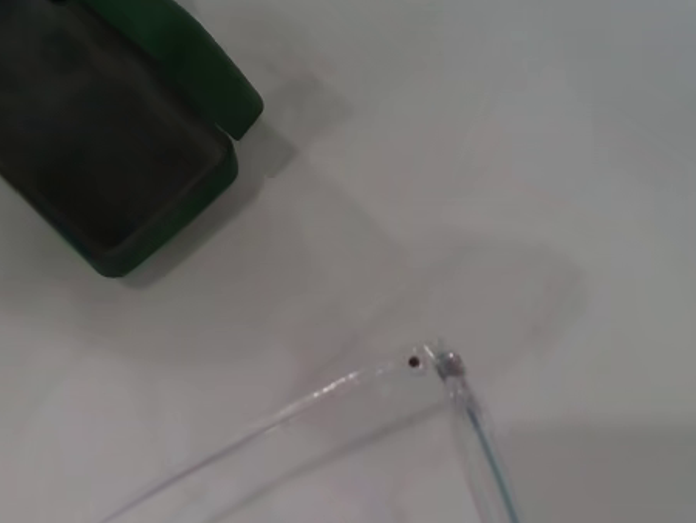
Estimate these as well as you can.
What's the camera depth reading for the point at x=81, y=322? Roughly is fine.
Approximately 0.34 m.

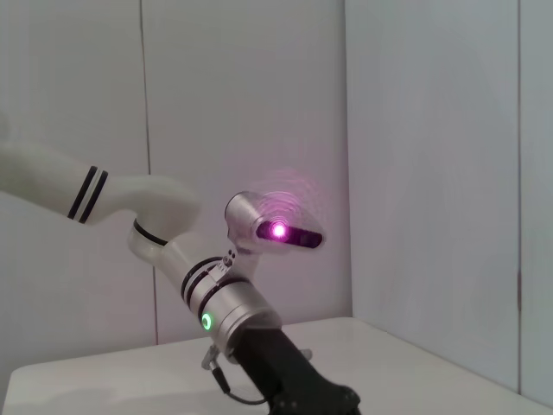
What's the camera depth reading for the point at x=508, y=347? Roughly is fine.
Approximately 0.68 m.

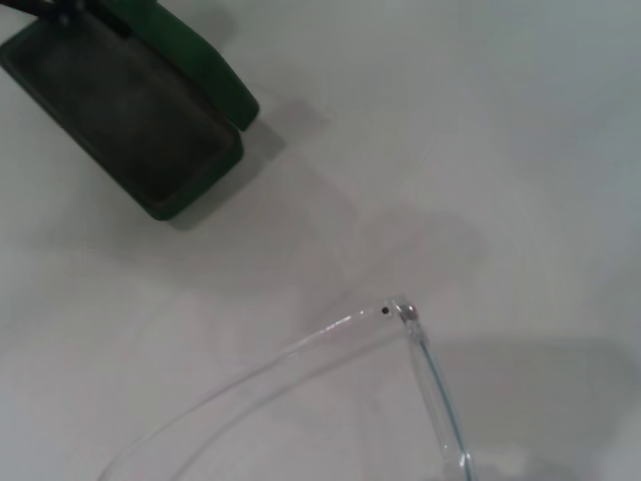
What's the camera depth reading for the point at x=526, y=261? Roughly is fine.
Approximately 0.35 m.

